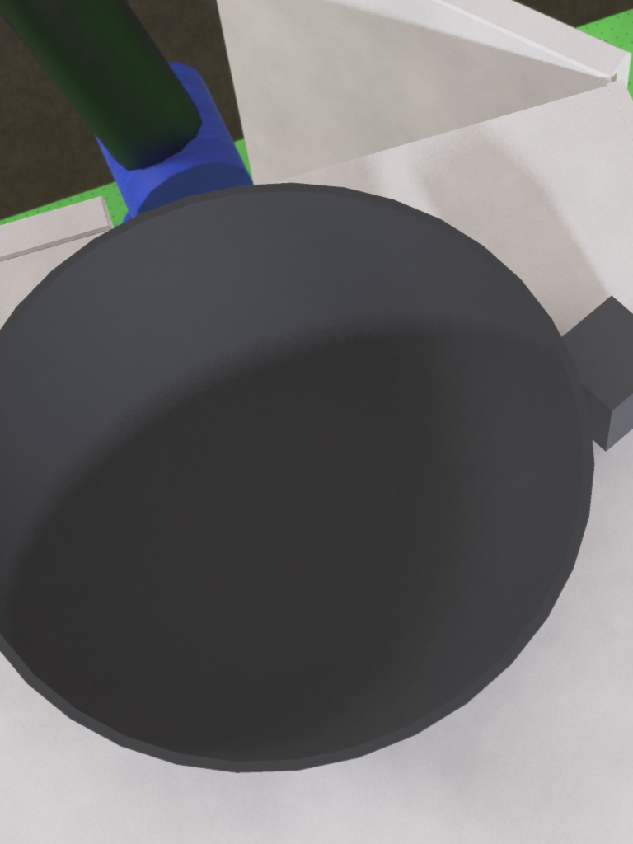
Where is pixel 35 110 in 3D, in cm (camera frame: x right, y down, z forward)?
(-26.1, -29.0, 164.3)

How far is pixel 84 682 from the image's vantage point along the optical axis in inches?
19.19

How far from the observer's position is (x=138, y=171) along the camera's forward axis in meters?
1.158

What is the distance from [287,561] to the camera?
1.742 feet

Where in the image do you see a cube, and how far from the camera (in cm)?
(606,369), 52.4 cm

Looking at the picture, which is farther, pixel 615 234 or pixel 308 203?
pixel 615 234

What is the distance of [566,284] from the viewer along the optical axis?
22.45 inches

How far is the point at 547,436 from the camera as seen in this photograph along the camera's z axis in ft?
1.666

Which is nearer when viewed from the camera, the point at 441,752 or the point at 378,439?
the point at 441,752

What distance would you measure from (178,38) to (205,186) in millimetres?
501

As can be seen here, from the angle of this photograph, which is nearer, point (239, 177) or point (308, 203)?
point (308, 203)

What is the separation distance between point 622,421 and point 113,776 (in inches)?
7.25

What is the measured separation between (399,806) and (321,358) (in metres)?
0.142

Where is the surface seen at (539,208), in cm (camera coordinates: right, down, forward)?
(7.4, -7.1, 58.4)

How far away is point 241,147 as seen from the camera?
4.468 feet

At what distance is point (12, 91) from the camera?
161.0cm

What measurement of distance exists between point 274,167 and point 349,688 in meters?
0.360

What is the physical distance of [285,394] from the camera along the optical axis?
0.556 metres
